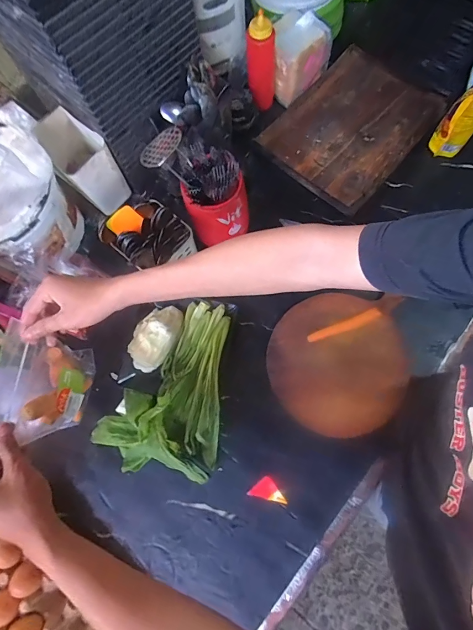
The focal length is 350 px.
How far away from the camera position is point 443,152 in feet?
2.448

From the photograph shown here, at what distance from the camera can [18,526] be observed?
1.266 feet

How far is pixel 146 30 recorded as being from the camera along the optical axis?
1.767 feet

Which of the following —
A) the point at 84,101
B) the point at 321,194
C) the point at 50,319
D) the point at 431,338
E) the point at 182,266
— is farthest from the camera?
the point at 321,194

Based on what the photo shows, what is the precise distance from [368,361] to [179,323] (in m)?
0.361

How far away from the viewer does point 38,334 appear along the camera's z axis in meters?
0.472

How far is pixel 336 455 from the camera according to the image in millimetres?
692

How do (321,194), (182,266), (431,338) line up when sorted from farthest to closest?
(321,194)
(431,338)
(182,266)

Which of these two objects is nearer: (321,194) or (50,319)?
(50,319)

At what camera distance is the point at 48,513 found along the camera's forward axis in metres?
0.395

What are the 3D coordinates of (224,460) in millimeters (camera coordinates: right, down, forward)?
(-21, 259, 635)

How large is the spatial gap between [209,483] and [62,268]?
0.468 meters

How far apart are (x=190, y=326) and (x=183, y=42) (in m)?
0.503

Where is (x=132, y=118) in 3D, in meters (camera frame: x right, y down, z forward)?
(-0.187, -0.358, 0.625)

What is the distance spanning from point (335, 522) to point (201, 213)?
0.579 m

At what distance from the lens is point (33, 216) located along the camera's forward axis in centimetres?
60.6

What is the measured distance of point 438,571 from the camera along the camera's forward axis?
296mm

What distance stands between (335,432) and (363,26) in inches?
40.80

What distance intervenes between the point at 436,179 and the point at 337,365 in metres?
0.483

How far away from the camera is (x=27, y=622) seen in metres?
0.532

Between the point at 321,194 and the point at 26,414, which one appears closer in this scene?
the point at 26,414

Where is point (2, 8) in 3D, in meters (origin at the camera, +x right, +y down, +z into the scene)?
(-0.326, -0.429, 0.483)

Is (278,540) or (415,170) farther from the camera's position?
(415,170)
